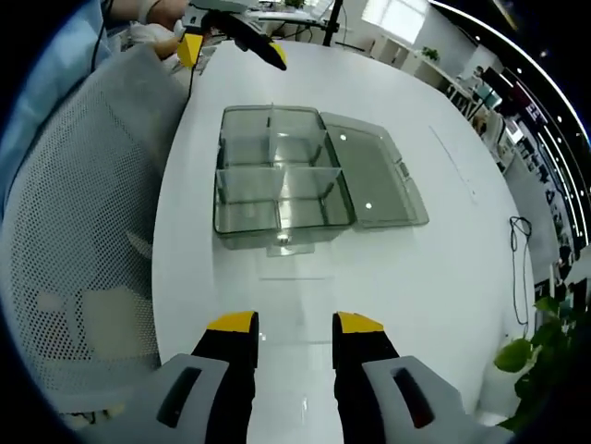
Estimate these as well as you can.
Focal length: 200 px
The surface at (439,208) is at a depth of 0.258 m.
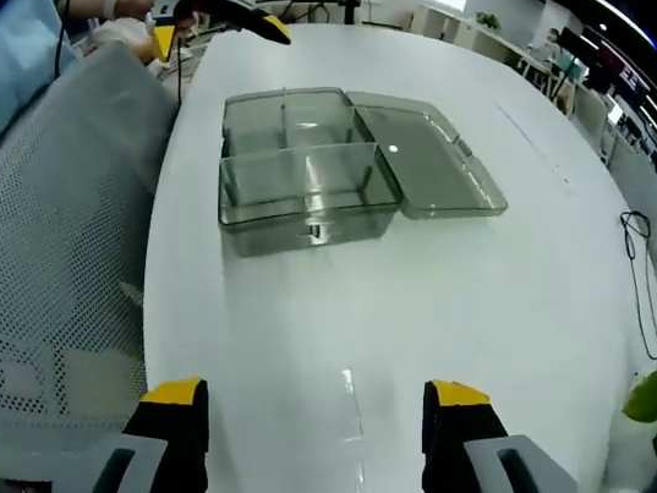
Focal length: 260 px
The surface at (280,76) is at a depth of 0.331 m.
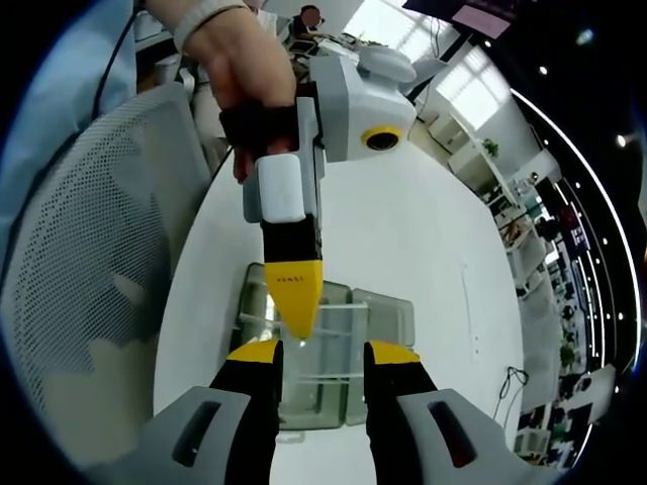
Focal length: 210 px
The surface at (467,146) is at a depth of 2.761 m.
